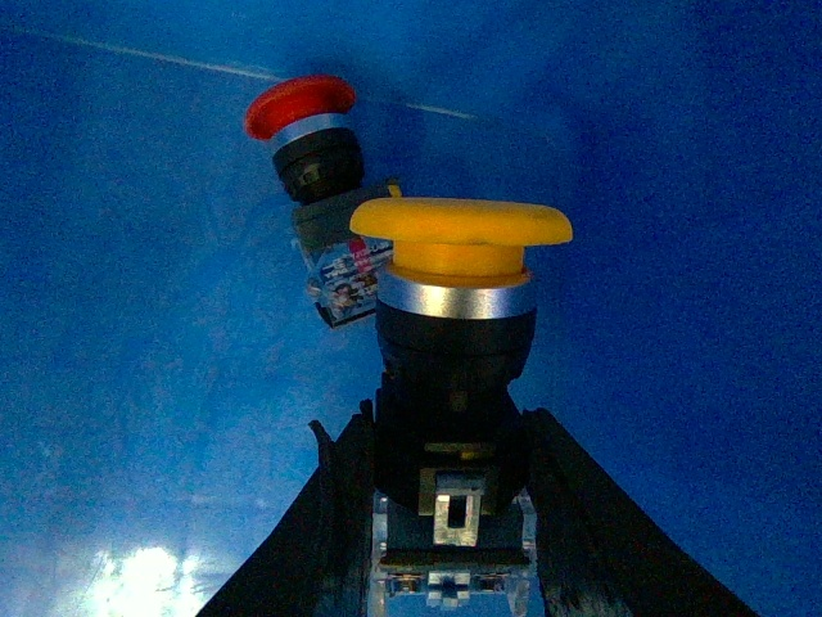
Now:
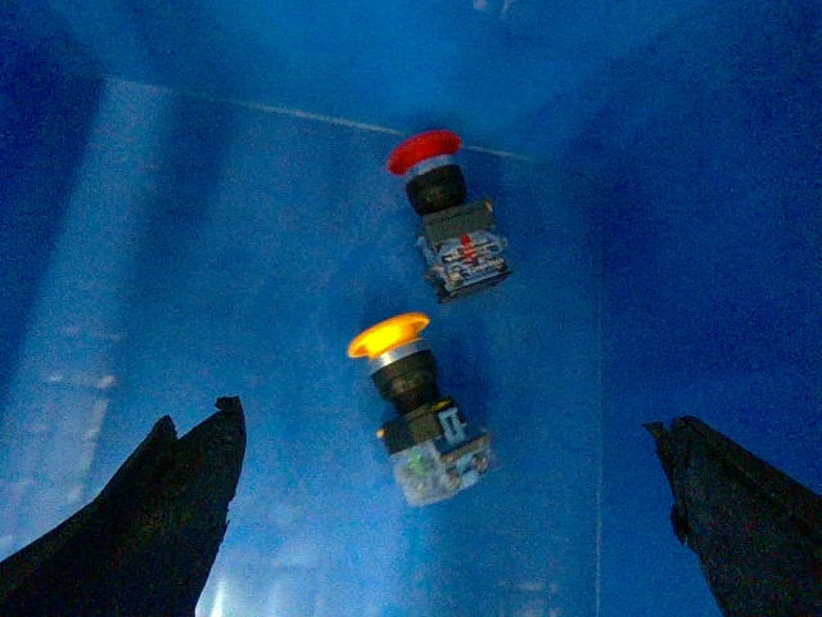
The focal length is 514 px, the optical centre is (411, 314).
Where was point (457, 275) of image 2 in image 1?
[345, 299]
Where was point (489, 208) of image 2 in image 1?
[396, 195]
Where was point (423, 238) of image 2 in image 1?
[297, 241]
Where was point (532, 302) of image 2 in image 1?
hidden
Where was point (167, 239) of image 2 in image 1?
out of view
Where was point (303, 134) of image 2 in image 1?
[128, 80]
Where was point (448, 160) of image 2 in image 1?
[334, 121]
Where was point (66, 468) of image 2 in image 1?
out of view
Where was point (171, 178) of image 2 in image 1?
out of view
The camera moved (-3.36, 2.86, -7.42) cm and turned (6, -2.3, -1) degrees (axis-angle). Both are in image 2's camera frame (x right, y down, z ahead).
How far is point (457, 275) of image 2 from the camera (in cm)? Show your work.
Same point in image 1: (345, 299)
Lens distortion: small
With the camera's turn undone = (345, 299) rotated by (-6, 2.3, 1) degrees = (366, 352)
Disparity in x = 366 - 457 = -91 px
Pixels from centre = 366 - 411 = -45 px
Depth = (focal length * move right - pixels from centre * move ahead) / disparity = (514 * (-3.36) - (-45) * (-7.42)) / (-91) = (-1727.04 - 333.9) / (-91) = -2060.94 / (-91) = 22.6 cm
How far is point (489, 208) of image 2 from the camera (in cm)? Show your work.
Same point in image 1: (396, 195)
Lens distortion: small
With the camera's turn undone = (396, 195) rotated by (-6, 2.3, 1) degrees = (418, 251)
Disparity in x = 418 - 489 = -71 px
Pixels from centre = 418 - 411 = 7 px
Depth = (focal length * move right - pixels from centre * move ahead) / disparity = (514 * (-3.36) - 7 * (-7.42)) / (-71) = (-1727.04 - (-51.94)) / (-71) = -1675.1 / (-71) = 23.6 cm
